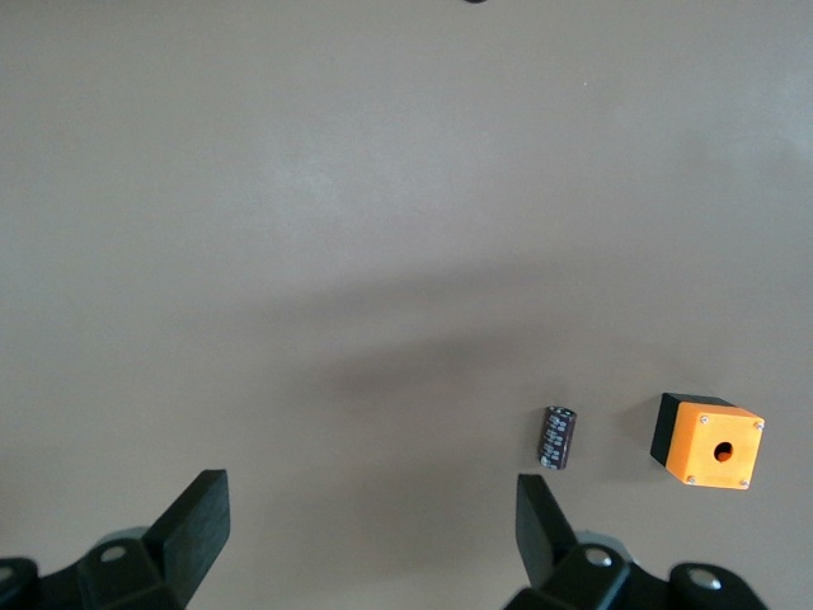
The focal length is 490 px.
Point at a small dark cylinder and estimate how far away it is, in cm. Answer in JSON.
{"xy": [558, 437], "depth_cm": 52.5}
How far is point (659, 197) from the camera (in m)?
0.516
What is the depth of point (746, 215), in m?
0.526
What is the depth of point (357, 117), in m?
0.480
